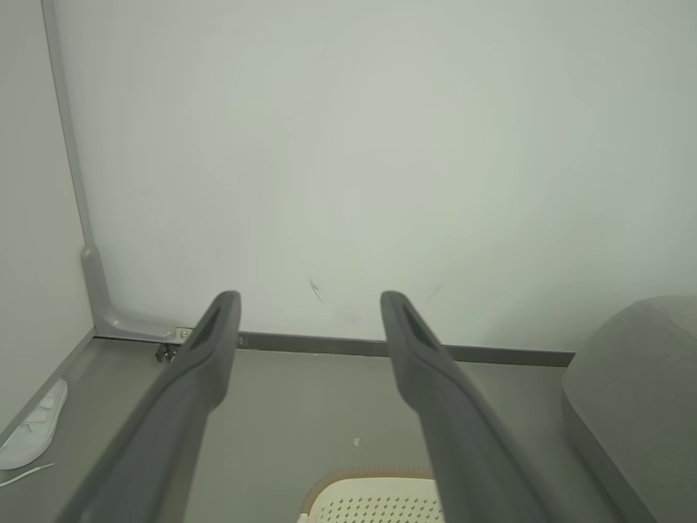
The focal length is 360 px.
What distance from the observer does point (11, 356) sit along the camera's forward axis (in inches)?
17.88

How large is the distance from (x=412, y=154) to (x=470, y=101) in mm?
121

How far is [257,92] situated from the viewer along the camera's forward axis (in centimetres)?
55.2

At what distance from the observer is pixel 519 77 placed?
576mm

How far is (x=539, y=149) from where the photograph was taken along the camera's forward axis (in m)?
0.636

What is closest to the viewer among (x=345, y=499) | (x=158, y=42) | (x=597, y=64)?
(x=345, y=499)

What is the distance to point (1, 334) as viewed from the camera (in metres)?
0.434

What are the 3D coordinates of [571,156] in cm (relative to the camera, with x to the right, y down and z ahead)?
(39.2, -18.5, 64.7)

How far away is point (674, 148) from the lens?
0.652 meters

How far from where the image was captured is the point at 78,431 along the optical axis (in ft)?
1.820

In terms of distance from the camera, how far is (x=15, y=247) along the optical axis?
17.48 inches

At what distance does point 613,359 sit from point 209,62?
779mm

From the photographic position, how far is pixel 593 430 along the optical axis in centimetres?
59.8

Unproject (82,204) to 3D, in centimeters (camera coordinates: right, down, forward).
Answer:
(-46.6, -10.0, 57.9)

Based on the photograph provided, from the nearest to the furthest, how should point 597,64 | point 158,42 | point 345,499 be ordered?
1. point 345,499
2. point 158,42
3. point 597,64

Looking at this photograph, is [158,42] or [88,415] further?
[88,415]

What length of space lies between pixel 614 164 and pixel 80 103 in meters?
0.924

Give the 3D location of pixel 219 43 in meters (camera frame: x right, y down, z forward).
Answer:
(-0.194, -0.331, 0.512)

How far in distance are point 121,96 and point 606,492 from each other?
102.7cm

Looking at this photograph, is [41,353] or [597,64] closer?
[41,353]

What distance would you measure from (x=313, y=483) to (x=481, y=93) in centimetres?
67.4

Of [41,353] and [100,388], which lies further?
[100,388]

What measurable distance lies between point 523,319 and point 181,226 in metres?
0.748
